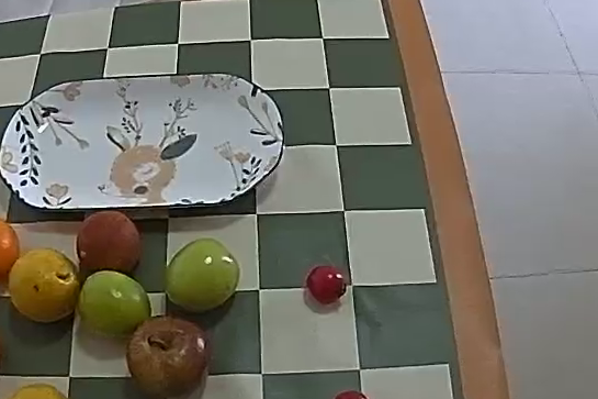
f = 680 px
How wide is the green apple at (x=203, y=273), for grasping purposes?
=> 59 mm
Could you tell me how far apart the oval patterned plate at (x=198, y=140) and the green apple at (x=203, y=273) really are?
=> 162 mm
Give an estimate of the overall length of the oval patterned plate.
=> 274 mm
